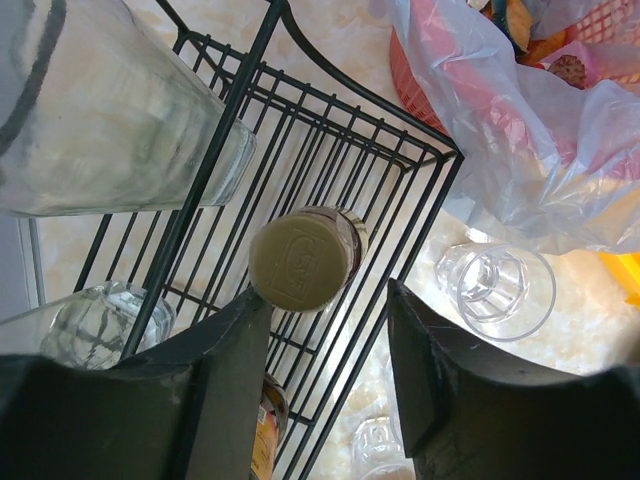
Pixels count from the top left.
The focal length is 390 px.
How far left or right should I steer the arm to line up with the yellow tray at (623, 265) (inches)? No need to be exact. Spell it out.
right by eleven inches
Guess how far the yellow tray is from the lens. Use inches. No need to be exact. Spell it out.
fourteen inches
